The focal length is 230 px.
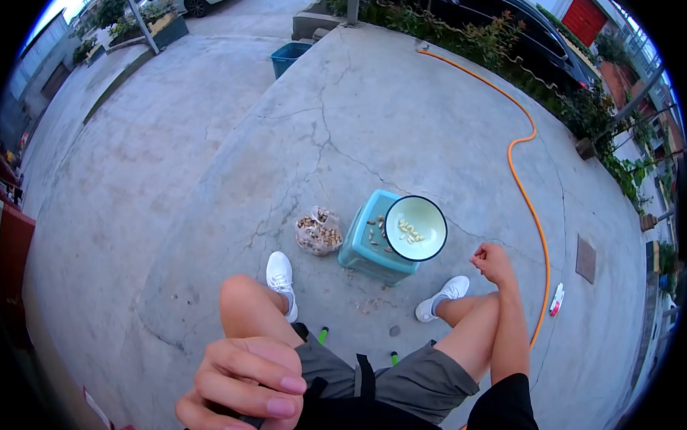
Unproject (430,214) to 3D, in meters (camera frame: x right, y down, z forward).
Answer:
(0.266, -0.002, 0.681)

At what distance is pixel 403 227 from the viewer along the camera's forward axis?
0.712 m

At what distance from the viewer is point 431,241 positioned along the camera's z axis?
64.3 centimetres

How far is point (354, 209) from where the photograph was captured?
100.9 centimetres

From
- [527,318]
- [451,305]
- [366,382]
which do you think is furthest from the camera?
[527,318]

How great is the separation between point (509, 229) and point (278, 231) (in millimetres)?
1200

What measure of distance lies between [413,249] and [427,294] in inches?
16.99

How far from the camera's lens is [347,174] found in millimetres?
1085

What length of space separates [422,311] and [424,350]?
40.6 centimetres

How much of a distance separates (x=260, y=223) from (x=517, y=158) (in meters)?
1.553

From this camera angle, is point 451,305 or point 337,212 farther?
point 337,212

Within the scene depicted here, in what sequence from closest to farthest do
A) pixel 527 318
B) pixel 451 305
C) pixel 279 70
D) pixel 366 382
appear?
pixel 366 382 → pixel 451 305 → pixel 527 318 → pixel 279 70

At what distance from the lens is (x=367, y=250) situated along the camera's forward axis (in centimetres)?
69.6

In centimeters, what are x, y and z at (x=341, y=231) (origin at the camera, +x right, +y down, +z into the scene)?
(-0.9, 6.7, 95.1)

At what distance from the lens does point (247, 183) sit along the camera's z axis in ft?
3.460

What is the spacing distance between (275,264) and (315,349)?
1.577 feet

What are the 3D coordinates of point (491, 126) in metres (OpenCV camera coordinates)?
(1.013, -0.595, 1.277)

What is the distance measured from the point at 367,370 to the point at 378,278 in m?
0.464

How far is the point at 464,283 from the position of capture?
894 millimetres

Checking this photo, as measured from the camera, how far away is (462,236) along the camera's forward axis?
40.43 inches

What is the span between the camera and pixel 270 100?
4.070ft

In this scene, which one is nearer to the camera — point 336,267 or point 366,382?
point 366,382

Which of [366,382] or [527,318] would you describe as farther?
[527,318]
